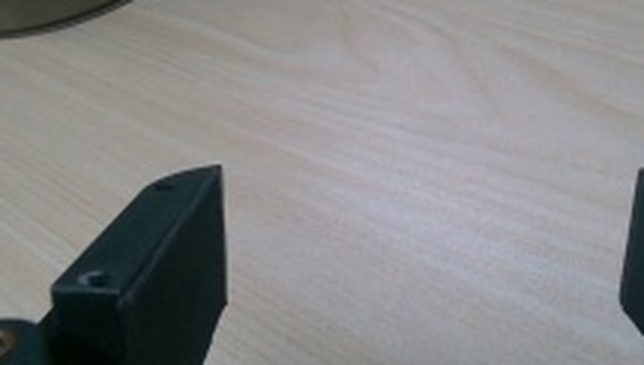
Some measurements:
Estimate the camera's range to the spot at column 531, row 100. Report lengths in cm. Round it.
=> 17 cm.
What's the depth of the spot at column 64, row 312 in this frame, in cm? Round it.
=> 7 cm from the camera.
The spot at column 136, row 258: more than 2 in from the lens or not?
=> yes
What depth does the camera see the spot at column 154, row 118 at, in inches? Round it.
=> 8 in from the camera.
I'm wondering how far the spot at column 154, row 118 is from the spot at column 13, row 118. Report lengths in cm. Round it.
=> About 5 cm, straight-line.
